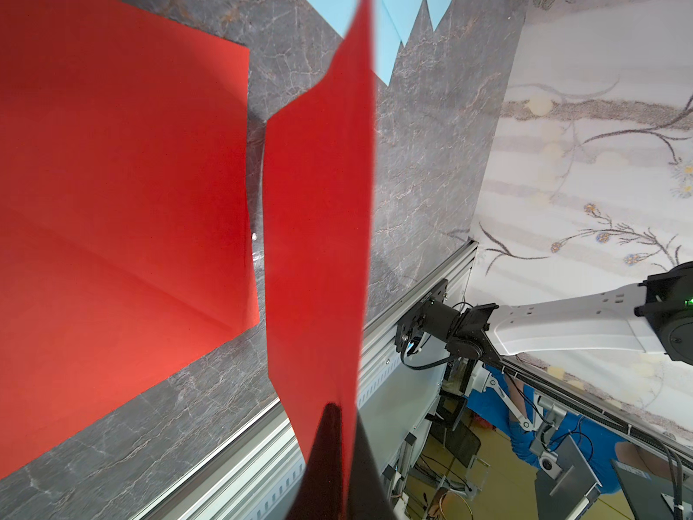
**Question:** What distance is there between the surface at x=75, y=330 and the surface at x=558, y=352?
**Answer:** Around 0.943 meters.

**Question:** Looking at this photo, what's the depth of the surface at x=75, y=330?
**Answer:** Around 0.148 meters.

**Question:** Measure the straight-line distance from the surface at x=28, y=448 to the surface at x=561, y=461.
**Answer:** Around 1.136 meters.

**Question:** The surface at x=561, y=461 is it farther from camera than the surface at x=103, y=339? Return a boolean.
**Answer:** True

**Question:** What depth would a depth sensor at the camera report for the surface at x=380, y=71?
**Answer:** Around 0.274 meters.

